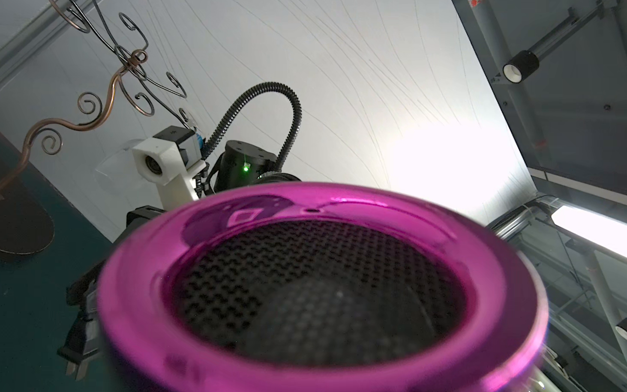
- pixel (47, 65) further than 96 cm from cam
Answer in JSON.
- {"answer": false}
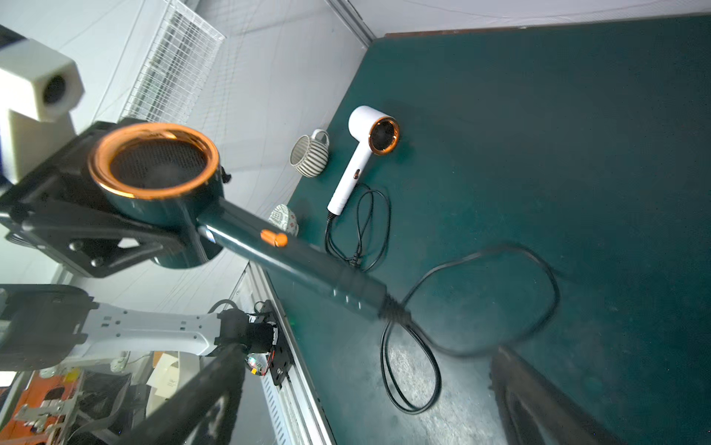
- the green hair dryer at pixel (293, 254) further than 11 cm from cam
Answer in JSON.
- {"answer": true}
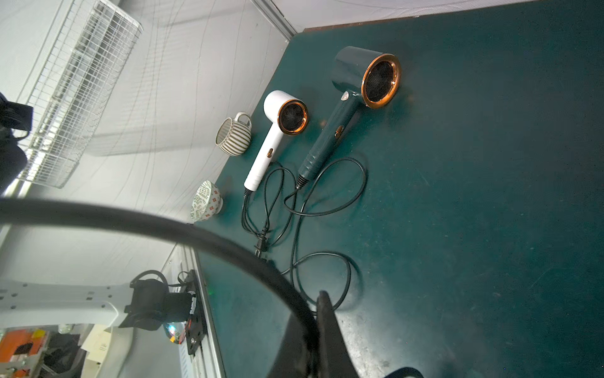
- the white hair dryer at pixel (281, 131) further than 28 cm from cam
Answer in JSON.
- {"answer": true}
